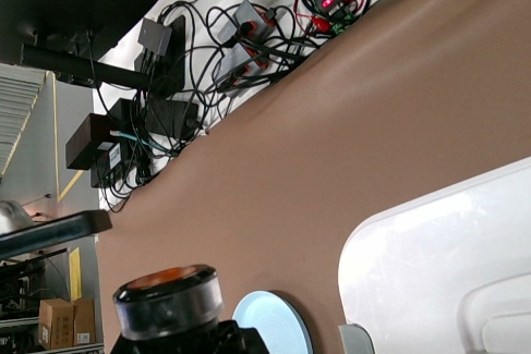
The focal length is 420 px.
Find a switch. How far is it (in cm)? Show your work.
Pixel: (169, 304)
Opposite edges: (118, 315), (220, 290)
Size in the image = sqrt((220 - 118)**2 + (315 - 290)**2) = 105 px
Actual size ~ 3.4 cm
Depth = focal length * actual size / size in the image = 420 * 3.4 / 105 = 13.6 cm
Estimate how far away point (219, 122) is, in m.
0.811
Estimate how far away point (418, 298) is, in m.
0.326
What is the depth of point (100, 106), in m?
1.338
